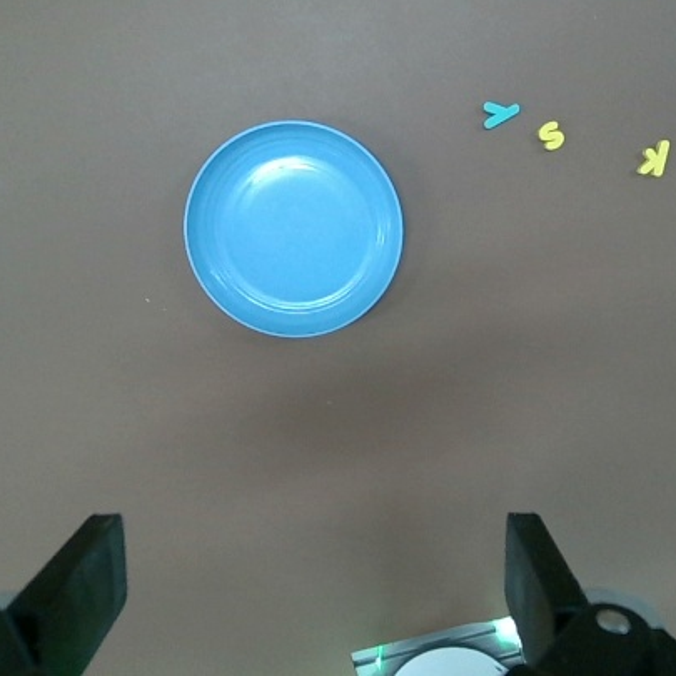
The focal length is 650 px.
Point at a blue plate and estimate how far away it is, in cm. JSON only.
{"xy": [292, 221], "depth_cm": 60.1}
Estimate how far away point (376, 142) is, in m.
0.59
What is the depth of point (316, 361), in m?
0.64
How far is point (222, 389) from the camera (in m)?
0.64
